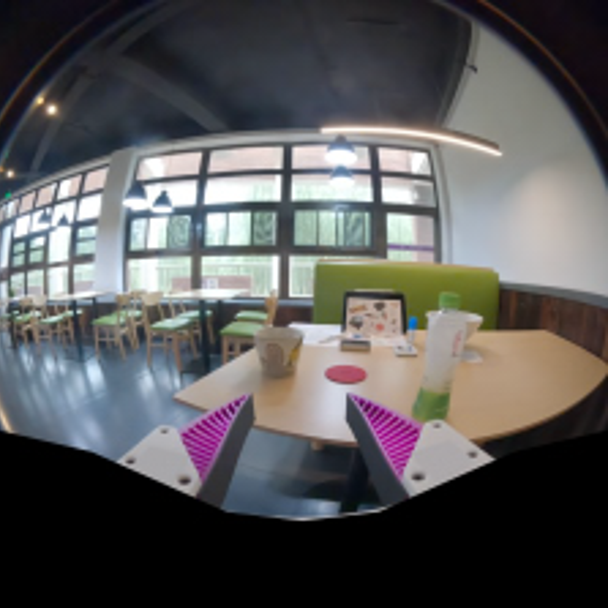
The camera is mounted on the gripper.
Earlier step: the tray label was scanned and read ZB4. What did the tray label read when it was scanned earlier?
ZB4
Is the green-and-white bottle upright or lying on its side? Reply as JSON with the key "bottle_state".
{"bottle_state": "upright"}
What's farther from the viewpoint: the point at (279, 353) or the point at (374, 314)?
the point at (374, 314)
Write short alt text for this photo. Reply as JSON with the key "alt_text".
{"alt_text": "Fisheye view of a gripper in front of a wooden table with a bottle, a cup-like container and a red disc, in a dining area with large windows."}
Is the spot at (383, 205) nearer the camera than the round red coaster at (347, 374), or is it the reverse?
the round red coaster at (347, 374)
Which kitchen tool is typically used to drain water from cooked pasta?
A colander
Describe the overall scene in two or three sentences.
A two-fingered gripper with purple ribbed pads faces a light wooden table in a bright, café-like dining area. On the table are a bottle, a cup-like container, a bowl, a flat red disc and a few other small items. Behind it are a green bench, wooden chairs with green seats and a wall of large windows.
